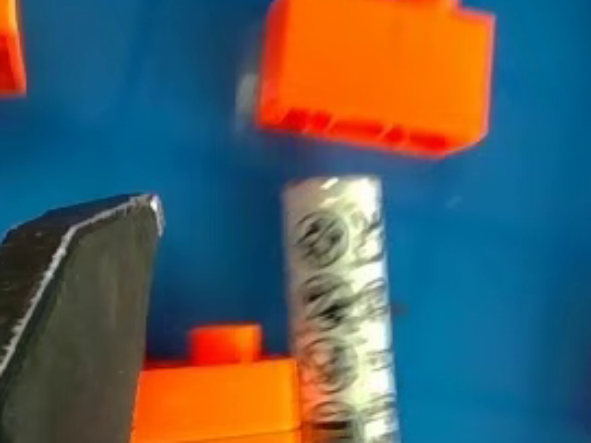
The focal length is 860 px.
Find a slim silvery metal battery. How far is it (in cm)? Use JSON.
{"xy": [334, 217], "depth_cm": 11.5}
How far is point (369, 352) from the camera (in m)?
0.11
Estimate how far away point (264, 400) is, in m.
0.10
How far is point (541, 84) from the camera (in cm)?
15.1
